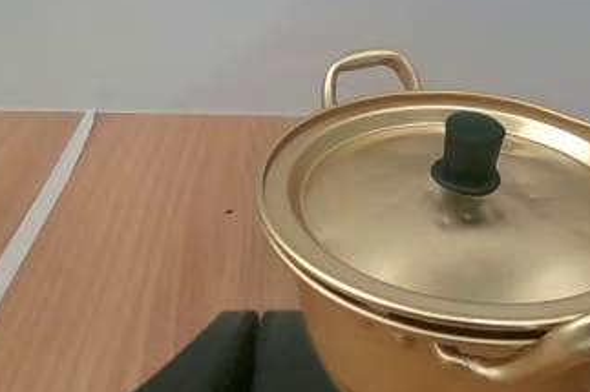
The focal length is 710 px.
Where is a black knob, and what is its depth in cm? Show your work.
Location: (470, 154)
Opposite edges: (461, 191), (482, 114)
Size in pixels = sqrt((482 - 461)^2 + (191 - 114)^2) = 80 px
Actual size ≈ 3.1 cm
Depth = focal length * actual size / size in pixels = 710 * 3.1 / 80 = 27.5 cm
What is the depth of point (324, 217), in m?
0.271
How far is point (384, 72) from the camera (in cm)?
47.6
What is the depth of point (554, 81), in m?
0.483
